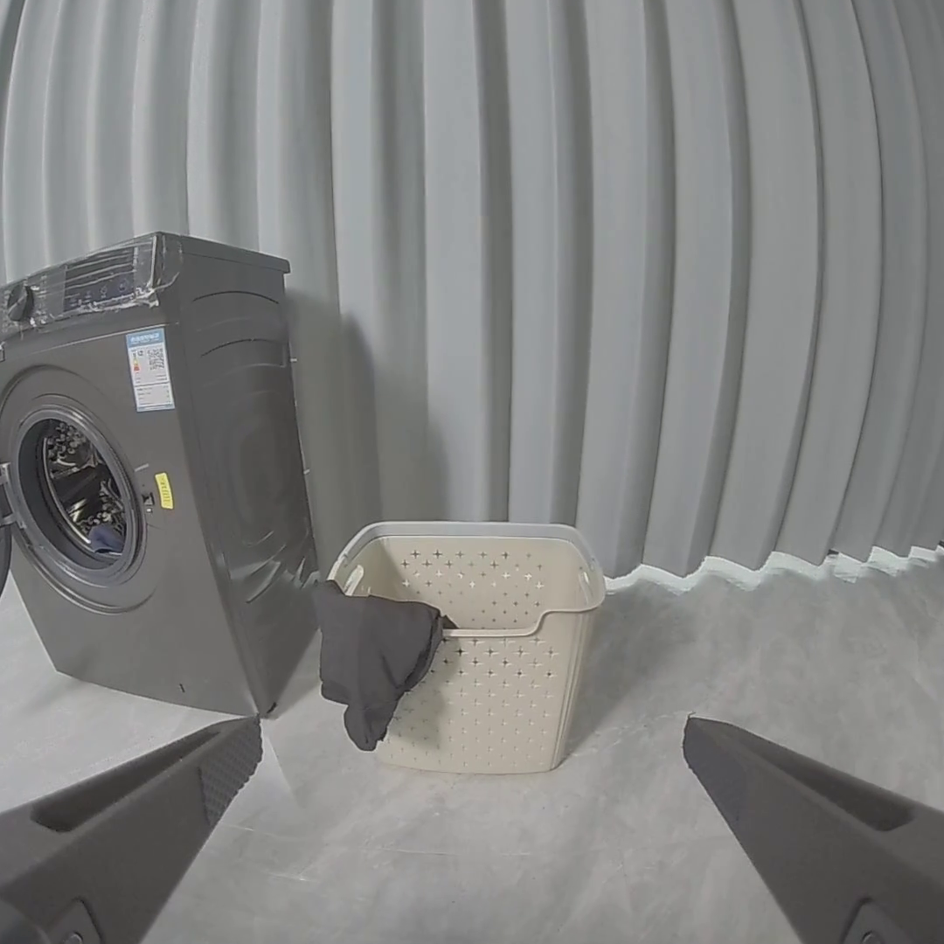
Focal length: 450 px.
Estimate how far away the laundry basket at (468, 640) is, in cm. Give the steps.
Actual size ≈ 41.9 cm
Edges: (468, 524), (468, 772)
Size in pixels = 772 - 524 = 248 px
Distance = focal length × actual size / size in pixels = 450 × 41.9 / 248 = 76.0 cm
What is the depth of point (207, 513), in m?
0.63
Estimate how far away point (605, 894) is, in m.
0.48
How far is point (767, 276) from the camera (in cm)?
91.8
